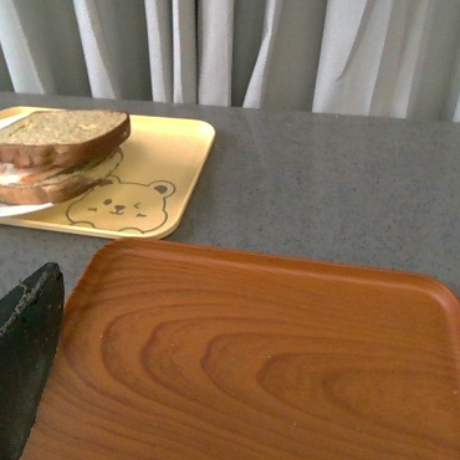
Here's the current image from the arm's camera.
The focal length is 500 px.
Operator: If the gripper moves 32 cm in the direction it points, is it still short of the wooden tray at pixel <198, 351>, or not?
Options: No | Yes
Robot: No
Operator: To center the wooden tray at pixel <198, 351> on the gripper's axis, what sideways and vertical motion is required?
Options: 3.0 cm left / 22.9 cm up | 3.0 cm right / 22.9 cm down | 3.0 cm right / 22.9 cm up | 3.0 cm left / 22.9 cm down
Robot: 3.0 cm left / 22.9 cm down
